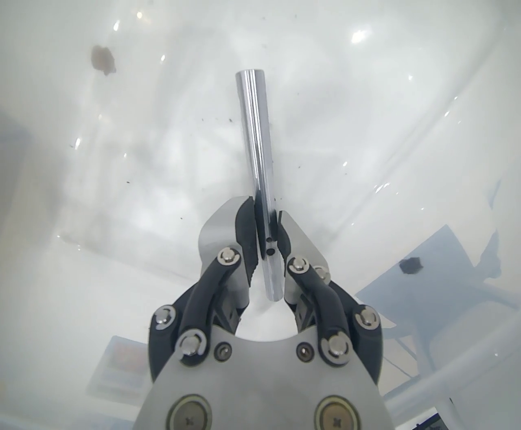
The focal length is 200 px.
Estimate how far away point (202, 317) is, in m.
0.068
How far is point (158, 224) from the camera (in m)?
0.144
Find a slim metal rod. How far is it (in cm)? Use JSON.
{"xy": [250, 81], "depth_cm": 10.1}
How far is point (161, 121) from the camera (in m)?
0.117
